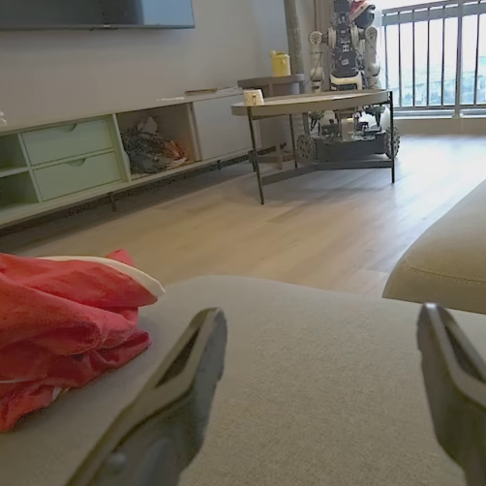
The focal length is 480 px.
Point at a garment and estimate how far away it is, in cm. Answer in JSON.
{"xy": [30, 329], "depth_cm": 34.0}
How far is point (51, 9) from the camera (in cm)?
218.3
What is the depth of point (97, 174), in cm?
223.8
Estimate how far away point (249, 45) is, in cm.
336.8
